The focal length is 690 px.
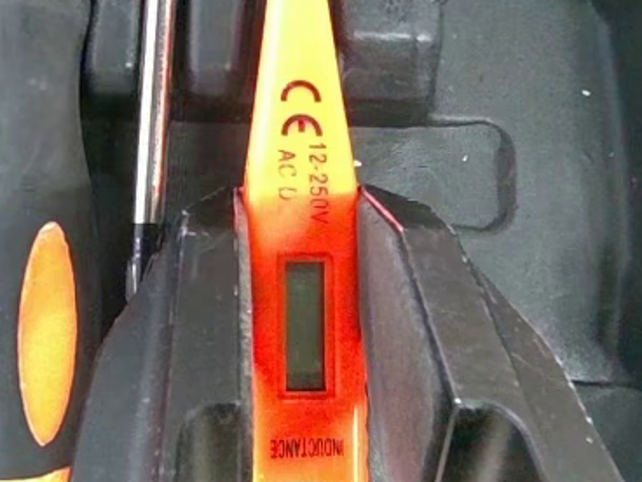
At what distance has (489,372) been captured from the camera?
66mm

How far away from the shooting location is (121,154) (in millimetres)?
108

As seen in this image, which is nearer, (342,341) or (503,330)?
(503,330)

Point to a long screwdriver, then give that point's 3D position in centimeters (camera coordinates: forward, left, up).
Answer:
(11, 280), at (9.0, 4.2, -0.5)

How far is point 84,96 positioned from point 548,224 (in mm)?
81

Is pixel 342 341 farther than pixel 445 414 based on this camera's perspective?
Yes

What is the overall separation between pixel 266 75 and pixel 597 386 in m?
0.077

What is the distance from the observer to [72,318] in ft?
0.314

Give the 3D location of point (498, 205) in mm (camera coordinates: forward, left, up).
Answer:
(123, -30, 6)

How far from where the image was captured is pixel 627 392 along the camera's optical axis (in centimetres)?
12.2

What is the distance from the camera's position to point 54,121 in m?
0.093

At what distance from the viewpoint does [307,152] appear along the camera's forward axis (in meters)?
0.093

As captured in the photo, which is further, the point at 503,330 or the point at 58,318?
the point at 58,318

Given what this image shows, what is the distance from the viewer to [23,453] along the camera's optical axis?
91 millimetres

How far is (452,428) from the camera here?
2.51 inches

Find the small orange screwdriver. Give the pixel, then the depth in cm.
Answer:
(290,280), 9.2 cm

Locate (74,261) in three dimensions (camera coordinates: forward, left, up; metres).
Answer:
(0.096, 0.035, -0.003)

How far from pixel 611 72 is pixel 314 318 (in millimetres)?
72
